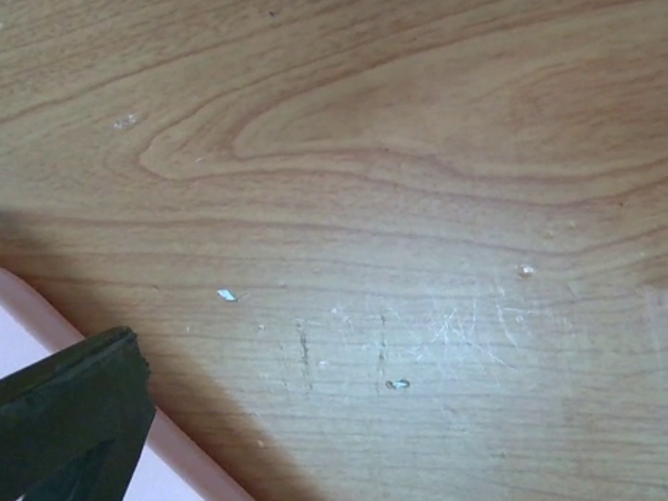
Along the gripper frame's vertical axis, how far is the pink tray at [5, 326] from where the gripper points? Down: 2.6 centimeters.
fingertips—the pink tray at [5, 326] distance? 11.6 centimeters.
